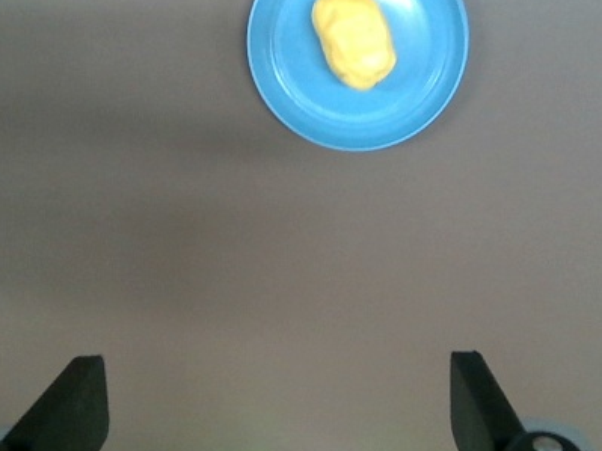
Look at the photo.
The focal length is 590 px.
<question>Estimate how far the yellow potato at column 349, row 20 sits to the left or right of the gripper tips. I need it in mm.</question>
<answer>Roughly 40 mm to the right.</answer>
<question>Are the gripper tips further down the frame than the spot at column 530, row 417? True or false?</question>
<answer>False.</answer>
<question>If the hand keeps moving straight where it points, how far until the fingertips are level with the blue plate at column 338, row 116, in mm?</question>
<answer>Close to 396 mm.</answer>
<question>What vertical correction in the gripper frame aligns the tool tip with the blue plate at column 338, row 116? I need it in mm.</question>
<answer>The gripper should go 46 mm up.</answer>
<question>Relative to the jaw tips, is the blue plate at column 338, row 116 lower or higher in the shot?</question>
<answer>In the shot, the blue plate at column 338, row 116 appears higher than the jaw tips.</answer>
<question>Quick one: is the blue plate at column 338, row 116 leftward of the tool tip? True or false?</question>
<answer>False</answer>
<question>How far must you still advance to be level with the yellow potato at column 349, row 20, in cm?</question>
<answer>33.7 cm forward.</answer>
